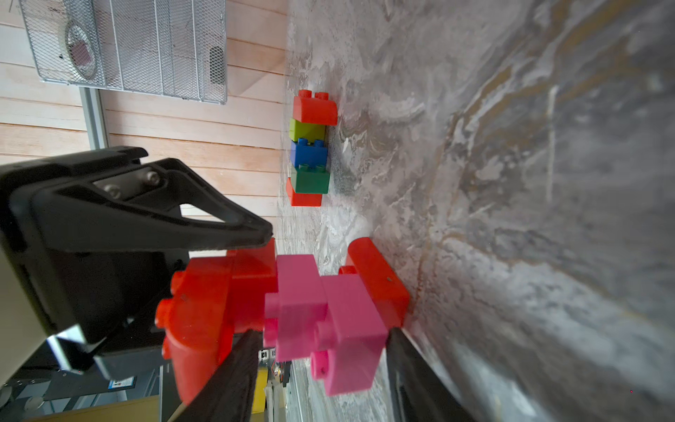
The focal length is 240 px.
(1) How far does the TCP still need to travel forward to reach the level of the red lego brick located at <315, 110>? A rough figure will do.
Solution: about 15 centimeters
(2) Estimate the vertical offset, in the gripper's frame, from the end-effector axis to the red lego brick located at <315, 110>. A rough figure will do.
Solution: 7 centimeters up
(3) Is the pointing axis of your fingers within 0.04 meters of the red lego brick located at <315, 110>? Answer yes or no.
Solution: no
